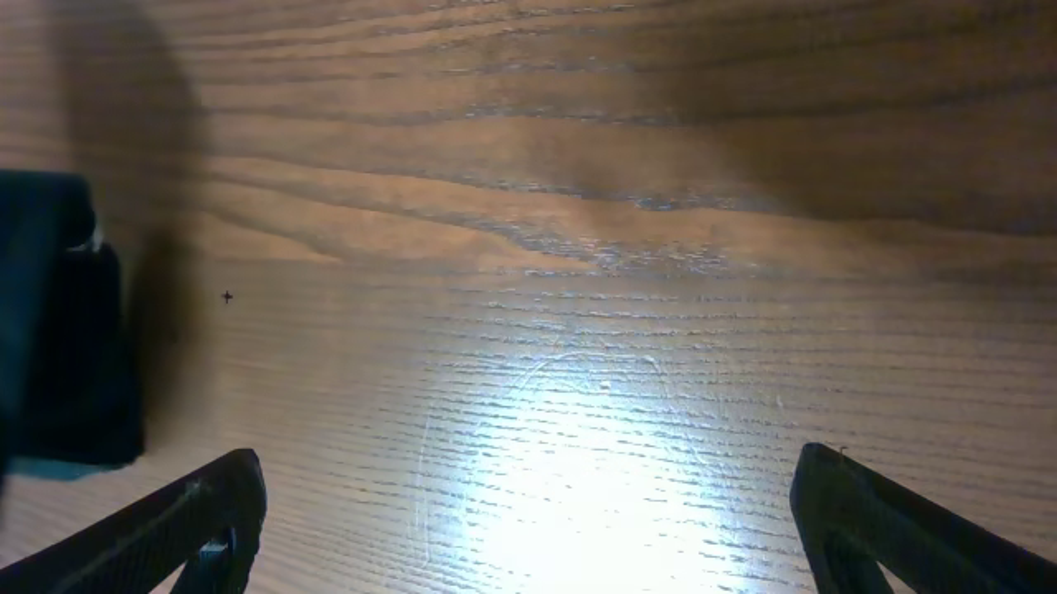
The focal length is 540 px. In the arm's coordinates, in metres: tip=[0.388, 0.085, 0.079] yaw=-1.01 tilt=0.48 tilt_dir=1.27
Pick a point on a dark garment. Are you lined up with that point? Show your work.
Dark garment: pixel (71, 410)
Where the gripper would land: (610, 380)
Gap right in the picture ≈ -0.217 m
Gap up in the picture ≈ -0.022 m
Picture right, in the arm's axes = (cos(yaw), sin(yaw)) = (cos(-1.01), sin(-1.01)) = (0.532, -0.847)
Picture up, in the arm's axes = (-sin(yaw), cos(yaw)) = (0.847, 0.532)
Move = gap right * picture right + gap up * picture up = -0.217 * (0.532, -0.847) + (-0.022) * (0.847, 0.532) = (-0.134, 0.172) m
Goal = tip + move = (0.388, 0.085) + (-0.134, 0.172) = (0.254, 0.257) m
Length of the move = sqrt((-0.134)^2 + 0.172^2) = 0.218 m
Lined up (within 0.02 m)? 0.218 >= 0.02, so no
